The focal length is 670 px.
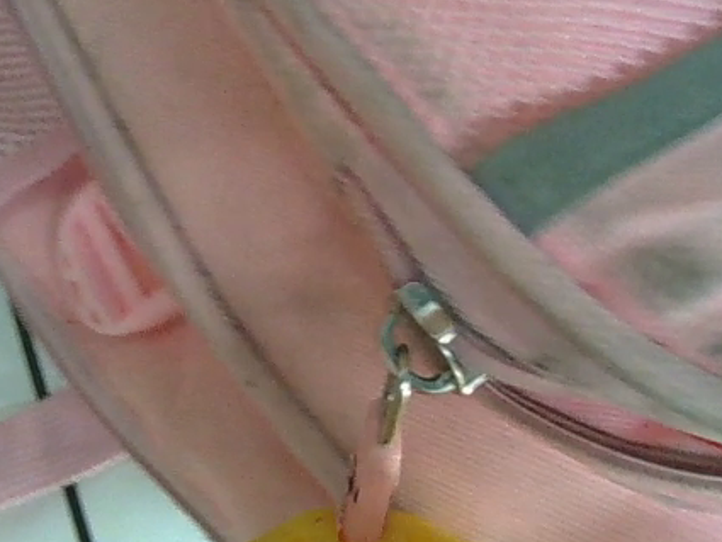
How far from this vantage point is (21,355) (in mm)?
182

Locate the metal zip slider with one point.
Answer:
(425, 347)

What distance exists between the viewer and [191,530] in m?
0.172

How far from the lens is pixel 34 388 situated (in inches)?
7.10

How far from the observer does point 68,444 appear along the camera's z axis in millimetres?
175
